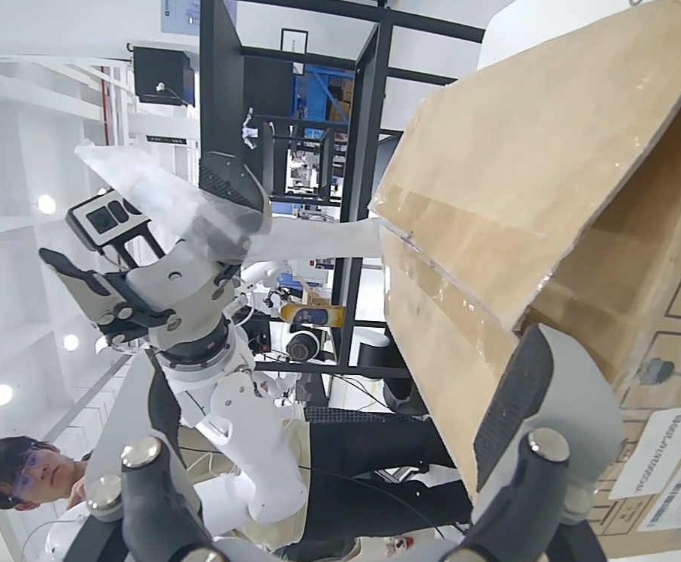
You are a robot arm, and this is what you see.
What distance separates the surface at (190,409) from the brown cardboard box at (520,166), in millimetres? Straight line: 350 mm.
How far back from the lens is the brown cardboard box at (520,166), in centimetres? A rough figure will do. Around 14 cm.
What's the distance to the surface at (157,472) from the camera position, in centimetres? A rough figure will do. Estimated at 7 cm.
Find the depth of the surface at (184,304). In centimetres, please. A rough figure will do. Looks like 25 cm.
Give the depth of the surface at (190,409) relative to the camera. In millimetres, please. Estimated at 354 mm.
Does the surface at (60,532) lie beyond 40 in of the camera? No.
